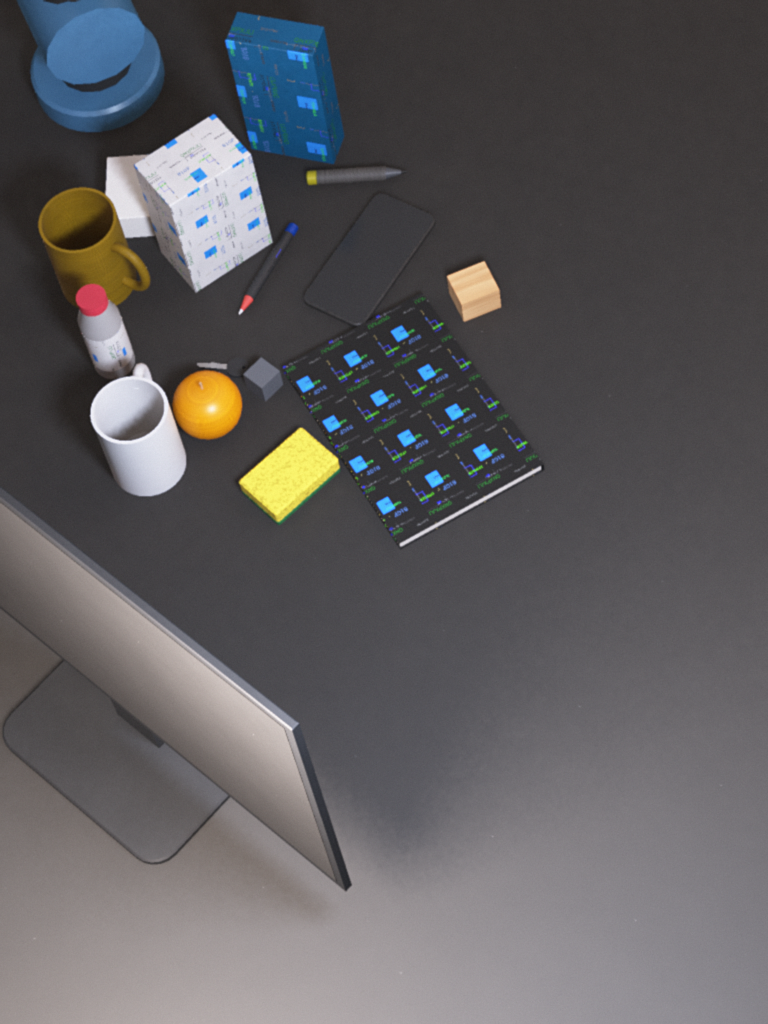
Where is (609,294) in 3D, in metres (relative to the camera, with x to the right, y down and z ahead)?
(0.230, -0.222, 2.494)

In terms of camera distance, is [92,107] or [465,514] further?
[92,107]

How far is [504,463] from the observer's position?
2.399 meters

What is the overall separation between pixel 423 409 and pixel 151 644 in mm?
594

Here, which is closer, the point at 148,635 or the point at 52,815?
the point at 148,635

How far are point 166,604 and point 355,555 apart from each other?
190mm

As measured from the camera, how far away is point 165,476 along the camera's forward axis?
7.925 ft

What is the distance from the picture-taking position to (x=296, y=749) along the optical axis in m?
1.841

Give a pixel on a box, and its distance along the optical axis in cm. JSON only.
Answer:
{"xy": [204, 202], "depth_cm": 244.1}

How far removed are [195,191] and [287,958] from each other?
2.488ft

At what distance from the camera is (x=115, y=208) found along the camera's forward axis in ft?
8.118

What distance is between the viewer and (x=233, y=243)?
2.523m

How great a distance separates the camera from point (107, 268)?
249.2 cm

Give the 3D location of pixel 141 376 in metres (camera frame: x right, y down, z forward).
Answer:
(-0.238, -0.133, 2.398)

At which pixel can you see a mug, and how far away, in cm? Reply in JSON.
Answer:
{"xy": [136, 420], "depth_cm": 244.6}

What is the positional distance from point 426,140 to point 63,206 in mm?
397

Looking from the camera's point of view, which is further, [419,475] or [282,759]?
[419,475]

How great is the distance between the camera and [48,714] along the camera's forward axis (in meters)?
2.322

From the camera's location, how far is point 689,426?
94.96 inches
